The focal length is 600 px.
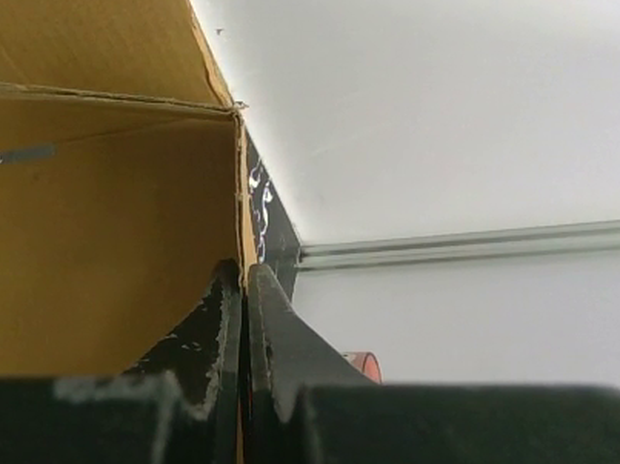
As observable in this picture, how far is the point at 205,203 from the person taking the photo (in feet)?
0.582

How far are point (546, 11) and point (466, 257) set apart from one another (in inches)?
13.01

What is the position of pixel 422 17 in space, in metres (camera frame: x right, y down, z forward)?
(0.105, -0.203, 0.569)

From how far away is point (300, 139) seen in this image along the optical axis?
705mm

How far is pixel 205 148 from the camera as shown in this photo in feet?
0.577

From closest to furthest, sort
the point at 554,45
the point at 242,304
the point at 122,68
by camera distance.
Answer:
the point at 242,304 < the point at 122,68 < the point at 554,45

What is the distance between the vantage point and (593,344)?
0.689 meters

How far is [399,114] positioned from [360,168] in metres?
0.094

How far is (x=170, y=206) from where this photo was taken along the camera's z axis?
7.06 inches

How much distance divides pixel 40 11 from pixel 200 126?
5.7 cm

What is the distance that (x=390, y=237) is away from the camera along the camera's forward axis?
828 mm

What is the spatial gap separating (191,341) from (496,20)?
1.815 feet

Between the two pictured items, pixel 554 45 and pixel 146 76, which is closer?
pixel 146 76

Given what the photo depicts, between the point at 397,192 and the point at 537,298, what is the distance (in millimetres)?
203

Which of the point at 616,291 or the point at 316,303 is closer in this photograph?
the point at 616,291

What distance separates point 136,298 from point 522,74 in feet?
1.744

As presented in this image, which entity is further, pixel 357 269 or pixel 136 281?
pixel 357 269

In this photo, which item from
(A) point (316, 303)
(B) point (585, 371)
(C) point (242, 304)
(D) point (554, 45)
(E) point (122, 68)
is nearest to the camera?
(C) point (242, 304)

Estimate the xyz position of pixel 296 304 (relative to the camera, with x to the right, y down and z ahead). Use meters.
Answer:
(-0.020, 0.097, 0.820)

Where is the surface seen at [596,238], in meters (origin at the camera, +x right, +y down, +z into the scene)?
(0.336, 0.007, 0.748)

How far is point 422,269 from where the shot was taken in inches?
31.70

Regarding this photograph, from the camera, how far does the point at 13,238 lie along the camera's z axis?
18.5 centimetres

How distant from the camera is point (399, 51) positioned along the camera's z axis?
23.64 inches
